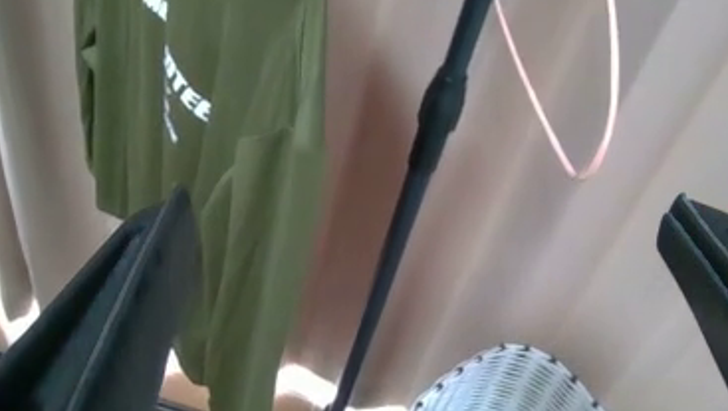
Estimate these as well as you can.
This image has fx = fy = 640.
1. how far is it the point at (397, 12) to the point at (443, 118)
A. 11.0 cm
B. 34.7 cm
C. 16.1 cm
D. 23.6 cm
D. 23.6 cm
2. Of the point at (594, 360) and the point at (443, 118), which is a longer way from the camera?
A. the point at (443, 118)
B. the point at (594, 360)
B. the point at (594, 360)
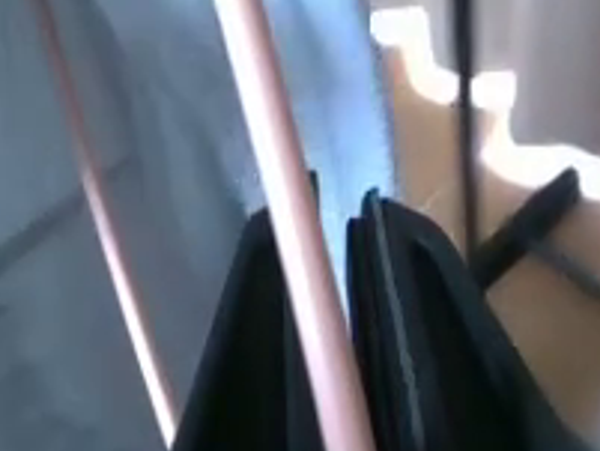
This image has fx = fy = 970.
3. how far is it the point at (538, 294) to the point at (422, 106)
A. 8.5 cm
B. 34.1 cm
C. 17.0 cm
B. 34.1 cm
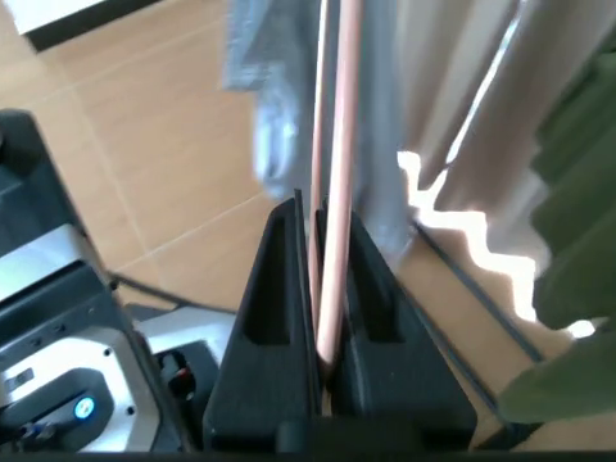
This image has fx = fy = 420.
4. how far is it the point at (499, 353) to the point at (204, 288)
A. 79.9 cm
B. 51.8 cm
A. 79.9 cm
